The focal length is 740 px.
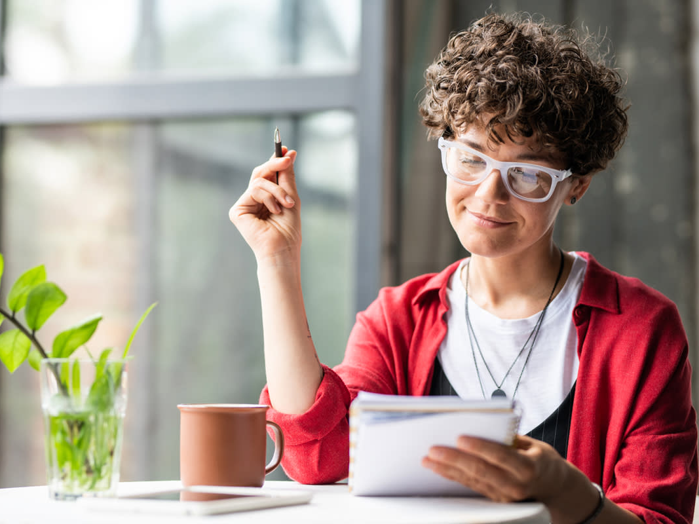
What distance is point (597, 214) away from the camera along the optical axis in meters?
2.41

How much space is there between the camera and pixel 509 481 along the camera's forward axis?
0.81 meters

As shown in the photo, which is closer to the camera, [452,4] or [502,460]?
[502,460]

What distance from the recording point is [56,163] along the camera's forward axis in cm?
263

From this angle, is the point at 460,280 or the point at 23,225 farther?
the point at 23,225

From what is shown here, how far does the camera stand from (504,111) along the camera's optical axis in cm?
122

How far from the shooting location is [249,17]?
8.22 feet

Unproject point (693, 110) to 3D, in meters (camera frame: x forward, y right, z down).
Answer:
(2.35, 1.10, -0.48)

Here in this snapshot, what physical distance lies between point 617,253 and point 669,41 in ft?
2.29

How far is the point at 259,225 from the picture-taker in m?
1.19

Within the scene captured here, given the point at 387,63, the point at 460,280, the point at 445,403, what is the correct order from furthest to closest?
the point at 387,63
the point at 460,280
the point at 445,403

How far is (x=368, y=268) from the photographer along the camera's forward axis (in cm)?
230

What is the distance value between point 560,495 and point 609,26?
1.97 metres

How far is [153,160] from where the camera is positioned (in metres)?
2.55

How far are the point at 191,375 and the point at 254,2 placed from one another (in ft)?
4.18

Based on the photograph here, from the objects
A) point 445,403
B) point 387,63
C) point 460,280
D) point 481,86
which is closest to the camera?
point 445,403

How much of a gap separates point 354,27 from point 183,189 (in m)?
0.79

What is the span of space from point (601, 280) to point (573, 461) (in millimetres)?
339

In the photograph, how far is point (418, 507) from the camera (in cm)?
79

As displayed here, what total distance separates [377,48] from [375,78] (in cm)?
9

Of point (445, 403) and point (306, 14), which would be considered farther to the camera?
point (306, 14)

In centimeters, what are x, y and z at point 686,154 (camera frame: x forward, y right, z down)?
(235, 108, -34)

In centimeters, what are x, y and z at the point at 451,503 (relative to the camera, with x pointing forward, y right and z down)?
(82, 11, 27)
